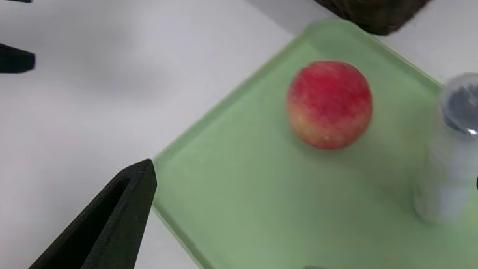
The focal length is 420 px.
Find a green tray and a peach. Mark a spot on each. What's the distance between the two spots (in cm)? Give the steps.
Green tray: pixel (273, 206), depth ≈ 38.1 cm
Peach: pixel (329, 94), depth ≈ 33.2 cm
Difference in the image plane ≈ 10.0 cm
Depth difference = 38.1 − 33.2 = 4.9 cm
Straight-line distance = √(difference in the image plane² + depth difference²) = √(10.0² + 4.9²) = 11.1 cm
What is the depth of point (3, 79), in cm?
50.6
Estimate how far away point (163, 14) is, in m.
0.497
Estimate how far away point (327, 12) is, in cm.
45.5
